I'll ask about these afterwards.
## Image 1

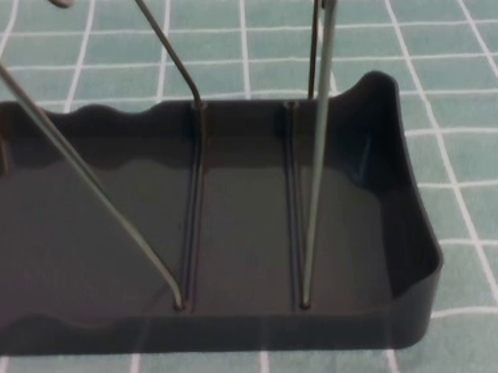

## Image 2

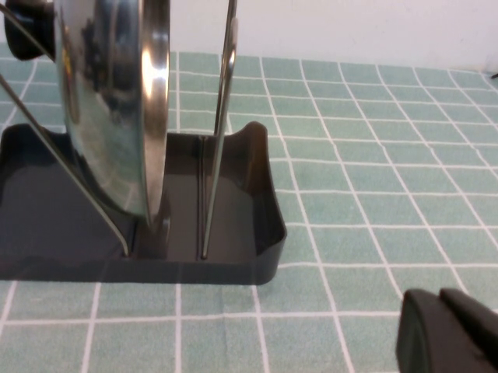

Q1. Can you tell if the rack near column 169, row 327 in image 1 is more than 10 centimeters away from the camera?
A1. yep

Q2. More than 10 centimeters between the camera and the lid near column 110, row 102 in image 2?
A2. yep

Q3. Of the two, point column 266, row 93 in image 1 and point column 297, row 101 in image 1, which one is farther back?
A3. point column 266, row 93 in image 1

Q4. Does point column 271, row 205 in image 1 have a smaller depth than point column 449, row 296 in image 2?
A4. nope

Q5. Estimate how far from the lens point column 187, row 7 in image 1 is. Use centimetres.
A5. roughly 56.4 centimeters

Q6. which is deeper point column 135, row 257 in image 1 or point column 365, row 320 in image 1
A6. point column 135, row 257 in image 1

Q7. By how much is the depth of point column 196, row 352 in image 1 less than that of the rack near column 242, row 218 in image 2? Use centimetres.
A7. 5.3 centimeters

